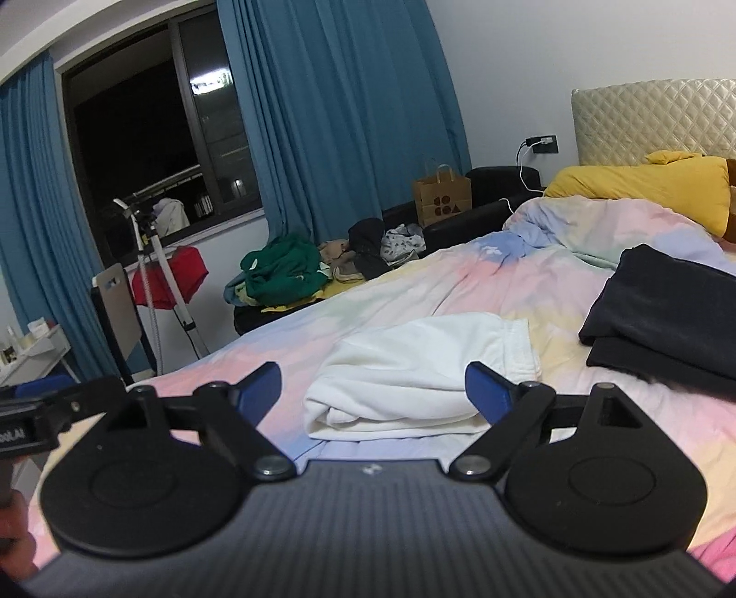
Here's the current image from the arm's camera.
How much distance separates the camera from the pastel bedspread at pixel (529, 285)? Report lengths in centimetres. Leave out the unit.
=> 70.1
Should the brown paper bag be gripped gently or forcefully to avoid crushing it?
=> Gently
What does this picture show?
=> A bedroom at night with folded clothes lying on a large bed, blue curtains by the window, and a black gripper in the foreground.
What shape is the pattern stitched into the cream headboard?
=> Small diamonds
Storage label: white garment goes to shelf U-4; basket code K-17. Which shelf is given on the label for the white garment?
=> The white garment goes to shelf U-4.
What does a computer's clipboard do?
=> It temporarily holds copied or cut data so it can be pasted elsewhere.
